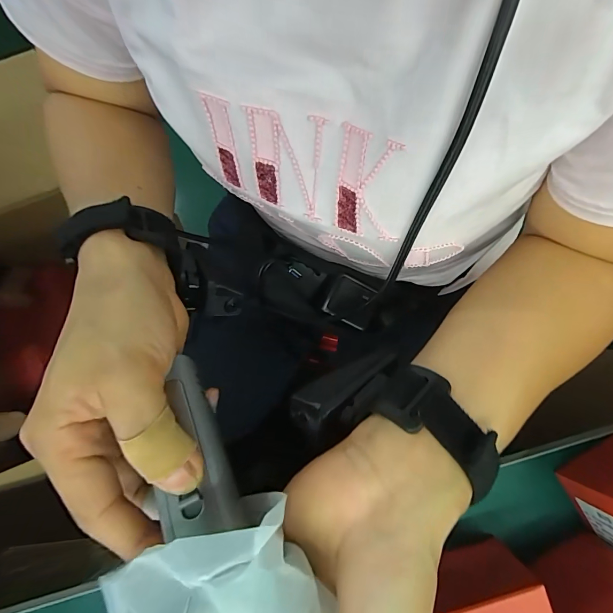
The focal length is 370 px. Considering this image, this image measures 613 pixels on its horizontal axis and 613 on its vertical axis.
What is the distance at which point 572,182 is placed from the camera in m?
0.18

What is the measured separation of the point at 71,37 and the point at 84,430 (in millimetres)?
246

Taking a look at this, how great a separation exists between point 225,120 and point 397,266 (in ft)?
0.40

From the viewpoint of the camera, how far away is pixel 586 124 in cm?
13.9

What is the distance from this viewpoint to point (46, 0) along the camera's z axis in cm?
23.7

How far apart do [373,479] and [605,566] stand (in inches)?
9.16

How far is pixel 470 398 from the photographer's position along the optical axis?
170 millimetres

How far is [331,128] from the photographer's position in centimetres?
18.0

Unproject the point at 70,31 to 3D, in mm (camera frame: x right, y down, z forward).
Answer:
(-145, -174, 250)

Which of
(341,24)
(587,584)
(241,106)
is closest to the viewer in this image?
(341,24)

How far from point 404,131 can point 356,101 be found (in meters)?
0.03

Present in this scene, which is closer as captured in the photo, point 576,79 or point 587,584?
point 576,79

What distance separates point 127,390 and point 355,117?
0.513 feet

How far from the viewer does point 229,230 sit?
1.572 ft

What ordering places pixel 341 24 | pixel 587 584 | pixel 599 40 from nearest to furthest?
pixel 599 40 → pixel 341 24 → pixel 587 584

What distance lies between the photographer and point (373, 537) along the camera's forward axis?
0.463 feet

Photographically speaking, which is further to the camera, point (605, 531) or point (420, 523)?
point (605, 531)

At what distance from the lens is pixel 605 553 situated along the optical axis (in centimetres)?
24.2

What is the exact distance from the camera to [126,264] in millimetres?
195

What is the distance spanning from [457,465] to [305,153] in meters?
0.17

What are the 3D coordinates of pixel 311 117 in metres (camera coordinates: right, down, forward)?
(0.005, -0.093, 0.179)

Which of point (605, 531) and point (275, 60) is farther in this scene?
point (605, 531)

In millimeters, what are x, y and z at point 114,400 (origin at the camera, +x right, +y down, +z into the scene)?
(-74, 37, 158)
